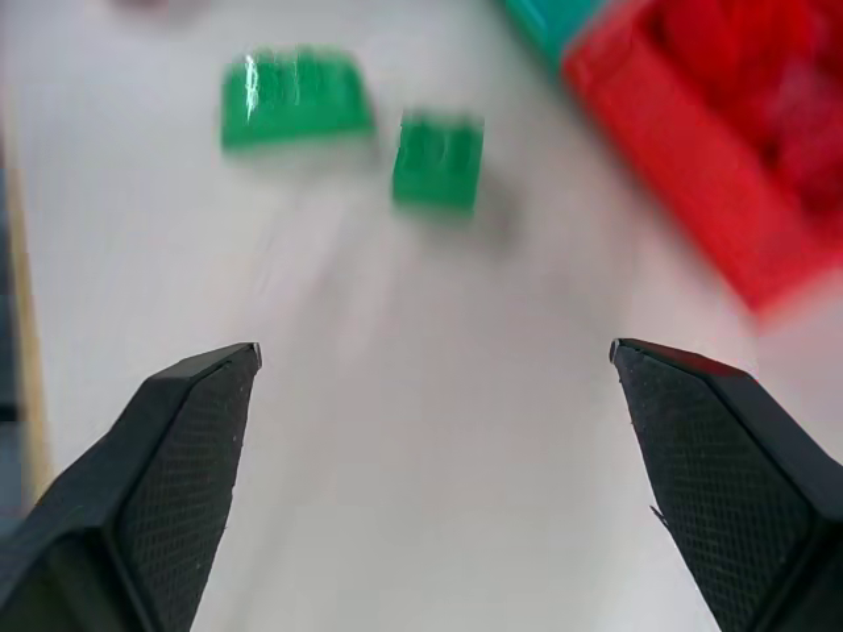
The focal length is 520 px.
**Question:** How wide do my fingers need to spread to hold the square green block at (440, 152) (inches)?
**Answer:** 1.2 in.

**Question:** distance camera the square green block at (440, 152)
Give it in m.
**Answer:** 0.192 m.

